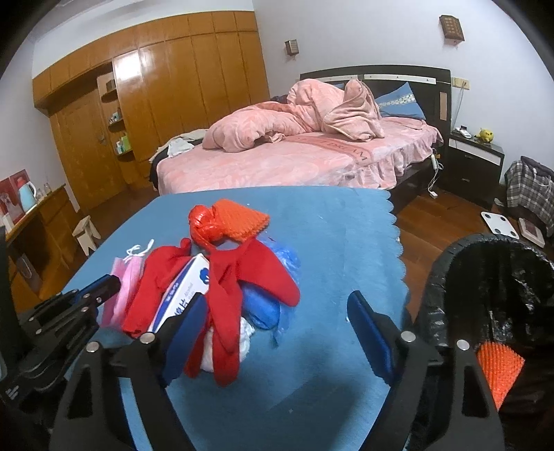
the surface at [162, 144]–the surface at [218, 163] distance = 2333 mm
depth of the surface at [162, 144] = 2476 mm
the surface at [128, 148] ↔ the surface at [191, 182] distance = 2597 mm
camera proximity the surface at [218, 163] vs the surface at [234, 179] = the surface at [234, 179]
depth reading for the surface at [191, 182] = 696 mm
nearest pick (the surface at [150, 305], the surface at [128, 148]) = the surface at [150, 305]
viewer distance to the surface at [154, 137] = 2346 mm
